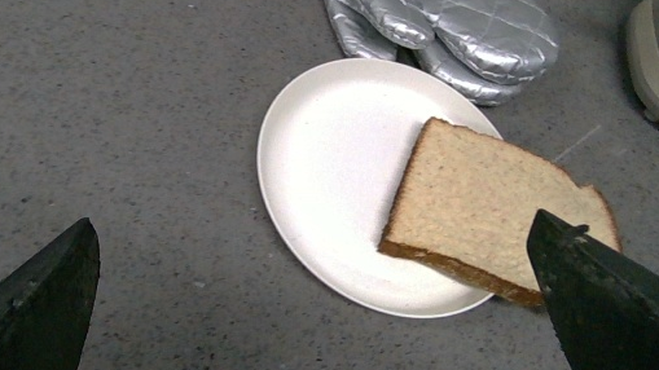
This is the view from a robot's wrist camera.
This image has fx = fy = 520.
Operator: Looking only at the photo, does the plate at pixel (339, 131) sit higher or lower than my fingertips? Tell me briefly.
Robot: In the photo, the plate at pixel (339, 131) appears higher than the fingertips.
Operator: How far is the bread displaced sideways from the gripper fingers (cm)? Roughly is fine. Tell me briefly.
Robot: 13 centimetres right, approximately.
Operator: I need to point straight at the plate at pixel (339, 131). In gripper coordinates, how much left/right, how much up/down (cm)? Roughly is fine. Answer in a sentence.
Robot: It's 5 centimetres right and 12 centimetres down in the gripper's frame.
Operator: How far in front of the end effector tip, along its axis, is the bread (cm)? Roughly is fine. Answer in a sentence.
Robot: The bread is 20 centimetres ahead.
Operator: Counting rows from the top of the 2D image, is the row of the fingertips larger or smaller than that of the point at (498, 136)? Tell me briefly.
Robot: The row number is larger for the fingertips.
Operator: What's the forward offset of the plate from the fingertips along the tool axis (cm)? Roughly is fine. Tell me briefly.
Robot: Something like 25 centimetres.
